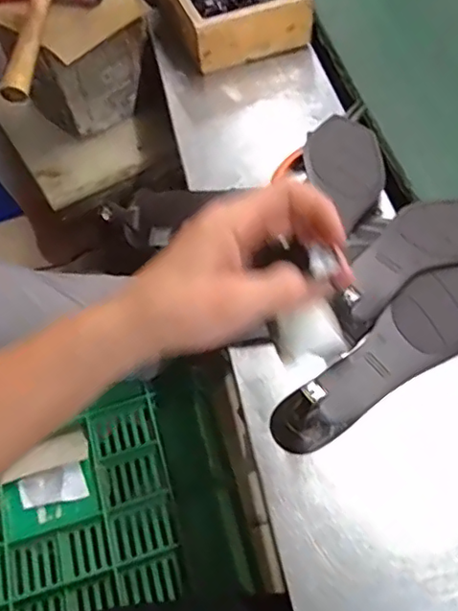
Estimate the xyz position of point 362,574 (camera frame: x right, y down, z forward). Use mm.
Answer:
(93, 188, 399)

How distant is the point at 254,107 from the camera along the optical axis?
0.72m

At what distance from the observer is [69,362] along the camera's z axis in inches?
12.88

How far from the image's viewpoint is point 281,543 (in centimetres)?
42.3

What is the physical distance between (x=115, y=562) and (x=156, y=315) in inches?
17.03

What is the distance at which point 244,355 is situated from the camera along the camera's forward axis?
508mm

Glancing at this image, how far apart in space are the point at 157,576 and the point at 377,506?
0.31m

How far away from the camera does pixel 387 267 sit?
0.53 meters

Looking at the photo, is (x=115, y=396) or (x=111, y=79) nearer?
(x=115, y=396)

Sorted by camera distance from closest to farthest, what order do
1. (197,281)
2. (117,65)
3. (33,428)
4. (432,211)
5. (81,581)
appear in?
(197,281) → (33,428) → (432,211) → (81,581) → (117,65)

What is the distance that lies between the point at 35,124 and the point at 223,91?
30.5cm

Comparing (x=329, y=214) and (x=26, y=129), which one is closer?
(x=329, y=214)

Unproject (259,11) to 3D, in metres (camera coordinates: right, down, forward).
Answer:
(0.036, -0.345, 0.702)

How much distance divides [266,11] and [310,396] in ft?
1.62

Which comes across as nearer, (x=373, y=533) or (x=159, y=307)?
(x=159, y=307)

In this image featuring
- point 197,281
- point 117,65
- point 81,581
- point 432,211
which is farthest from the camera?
point 117,65

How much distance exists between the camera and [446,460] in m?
0.44

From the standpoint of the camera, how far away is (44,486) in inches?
26.77

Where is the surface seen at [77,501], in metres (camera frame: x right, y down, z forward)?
(-0.174, 0.225, 0.675)

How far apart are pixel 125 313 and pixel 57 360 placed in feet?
0.16

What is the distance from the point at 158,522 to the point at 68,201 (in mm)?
441

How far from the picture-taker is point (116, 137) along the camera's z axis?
0.84m

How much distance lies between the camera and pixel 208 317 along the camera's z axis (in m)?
0.30
